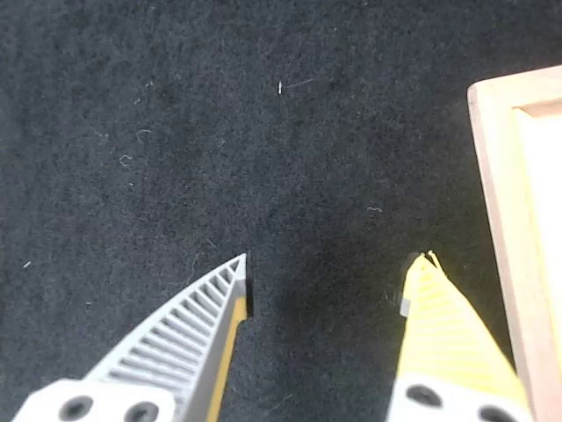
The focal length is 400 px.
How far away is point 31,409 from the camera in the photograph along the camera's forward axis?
0.225 feet

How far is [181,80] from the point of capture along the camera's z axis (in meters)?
0.147

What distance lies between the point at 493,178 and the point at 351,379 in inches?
3.24

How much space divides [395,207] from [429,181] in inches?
0.56

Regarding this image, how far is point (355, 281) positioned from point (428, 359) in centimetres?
4.8

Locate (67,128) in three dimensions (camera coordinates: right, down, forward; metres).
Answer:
(-0.077, -0.029, 0.152)

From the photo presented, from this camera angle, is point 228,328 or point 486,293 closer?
point 228,328

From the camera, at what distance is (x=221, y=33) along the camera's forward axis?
145mm

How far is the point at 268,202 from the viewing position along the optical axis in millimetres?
142

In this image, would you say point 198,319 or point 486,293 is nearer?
point 198,319

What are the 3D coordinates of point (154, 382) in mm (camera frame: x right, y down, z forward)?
(-23, 34, 78)

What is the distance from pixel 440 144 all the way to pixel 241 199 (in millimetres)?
71

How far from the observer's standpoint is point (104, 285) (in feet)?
0.490

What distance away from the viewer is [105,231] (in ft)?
0.491

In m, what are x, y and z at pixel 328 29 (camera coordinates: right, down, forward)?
(0.020, -0.062, 0.140)

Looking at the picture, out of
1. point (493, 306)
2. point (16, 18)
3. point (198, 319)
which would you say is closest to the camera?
point (198, 319)

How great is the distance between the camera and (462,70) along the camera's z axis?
135mm

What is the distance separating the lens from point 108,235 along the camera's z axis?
0.149 m

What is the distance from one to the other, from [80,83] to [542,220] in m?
0.169

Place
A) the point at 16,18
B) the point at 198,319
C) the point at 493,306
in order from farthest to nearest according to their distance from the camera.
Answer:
the point at 16,18 → the point at 493,306 → the point at 198,319

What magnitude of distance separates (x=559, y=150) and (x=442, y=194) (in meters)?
0.039

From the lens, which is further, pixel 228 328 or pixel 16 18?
pixel 16 18

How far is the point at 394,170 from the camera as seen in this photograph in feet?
0.450
